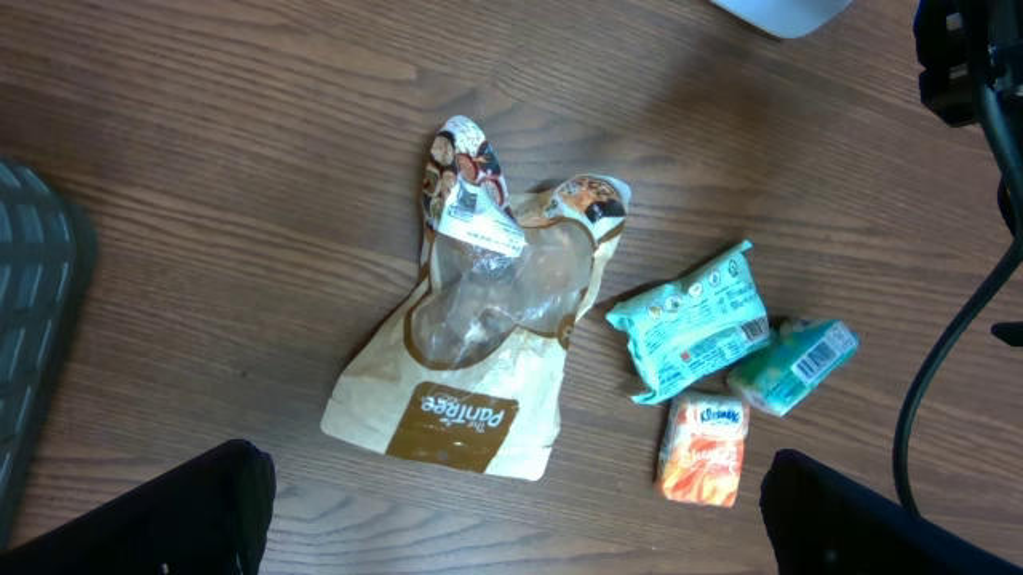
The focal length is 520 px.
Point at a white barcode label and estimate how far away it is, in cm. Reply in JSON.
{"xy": [755, 328], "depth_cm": 36.2}
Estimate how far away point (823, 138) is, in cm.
38.7
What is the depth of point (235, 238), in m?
0.322
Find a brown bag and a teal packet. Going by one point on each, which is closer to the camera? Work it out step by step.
Brown bag: at (449, 385), depth ≈ 31.3 cm
Teal packet: at (694, 321), depth ≈ 35.2 cm
Comparison: 31.3 < 35.2
Closer: brown bag
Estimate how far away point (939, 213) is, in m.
0.410
